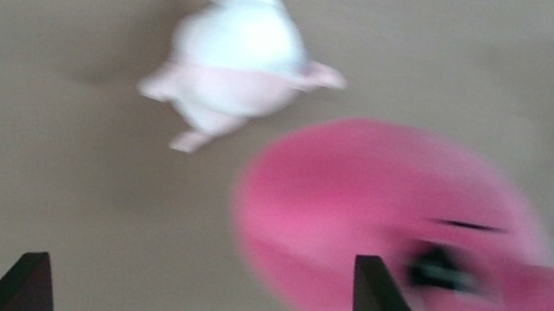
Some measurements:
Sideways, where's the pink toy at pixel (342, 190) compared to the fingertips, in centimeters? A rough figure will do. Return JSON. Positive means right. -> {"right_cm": 7}
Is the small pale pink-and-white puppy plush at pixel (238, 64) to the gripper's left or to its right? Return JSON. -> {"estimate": "right"}
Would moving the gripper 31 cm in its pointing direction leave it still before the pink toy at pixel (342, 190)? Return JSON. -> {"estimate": false}
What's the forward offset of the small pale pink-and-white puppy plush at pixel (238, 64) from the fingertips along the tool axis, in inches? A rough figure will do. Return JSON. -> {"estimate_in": 10}
